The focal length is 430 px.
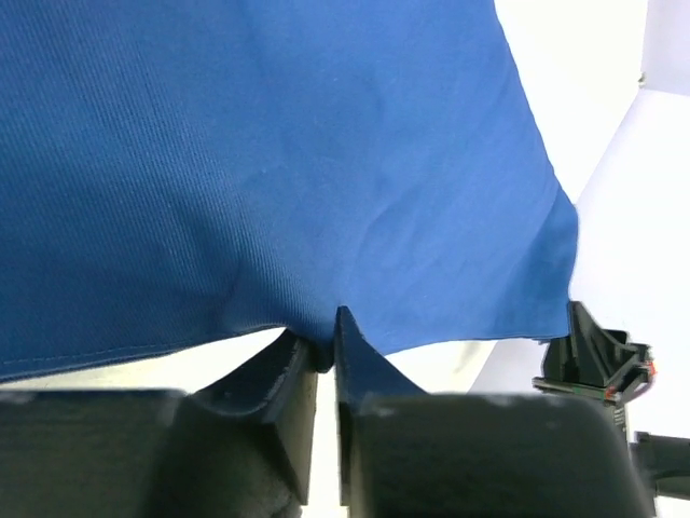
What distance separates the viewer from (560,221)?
404mm

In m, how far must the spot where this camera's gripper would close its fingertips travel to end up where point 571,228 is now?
0.363

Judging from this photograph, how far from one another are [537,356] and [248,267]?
2.437 ft

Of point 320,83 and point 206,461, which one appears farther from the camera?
point 320,83

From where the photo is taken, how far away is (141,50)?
0.277 ft

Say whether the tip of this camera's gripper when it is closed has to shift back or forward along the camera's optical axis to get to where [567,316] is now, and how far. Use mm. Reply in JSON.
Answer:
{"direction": "forward", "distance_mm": 244}

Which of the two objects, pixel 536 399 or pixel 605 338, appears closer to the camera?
pixel 536 399

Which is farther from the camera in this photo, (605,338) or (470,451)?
(605,338)

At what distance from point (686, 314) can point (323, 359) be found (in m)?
0.739

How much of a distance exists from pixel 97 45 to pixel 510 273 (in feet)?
1.137

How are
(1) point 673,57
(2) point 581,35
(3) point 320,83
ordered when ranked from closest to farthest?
(3) point 320,83 < (2) point 581,35 < (1) point 673,57

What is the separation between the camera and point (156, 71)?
8.7 cm

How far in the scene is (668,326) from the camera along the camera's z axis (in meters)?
0.650

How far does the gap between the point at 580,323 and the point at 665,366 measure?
38.6 centimetres

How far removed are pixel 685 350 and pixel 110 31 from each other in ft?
2.663

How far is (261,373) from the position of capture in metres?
0.086

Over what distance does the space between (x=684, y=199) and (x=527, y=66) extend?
0.537 meters

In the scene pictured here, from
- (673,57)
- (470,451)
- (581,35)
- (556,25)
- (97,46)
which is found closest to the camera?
(470,451)

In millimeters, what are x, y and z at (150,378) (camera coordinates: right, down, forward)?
(-79, 47, 174)

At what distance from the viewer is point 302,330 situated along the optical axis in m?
0.124

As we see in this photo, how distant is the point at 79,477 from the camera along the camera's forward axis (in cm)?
3.0

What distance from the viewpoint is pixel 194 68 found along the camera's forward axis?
0.094 meters

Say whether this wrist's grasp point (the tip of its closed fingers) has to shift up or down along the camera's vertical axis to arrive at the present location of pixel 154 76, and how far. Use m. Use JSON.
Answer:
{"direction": "up", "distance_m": 0.056}

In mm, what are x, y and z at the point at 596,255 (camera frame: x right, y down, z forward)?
(432, -15, 714)

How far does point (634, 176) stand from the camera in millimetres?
699

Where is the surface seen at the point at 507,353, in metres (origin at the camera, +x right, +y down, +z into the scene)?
(0.297, 0.162, 0.764)

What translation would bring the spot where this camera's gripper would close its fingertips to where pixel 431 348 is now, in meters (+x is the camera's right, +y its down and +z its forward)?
(0.099, 0.071, 0.296)
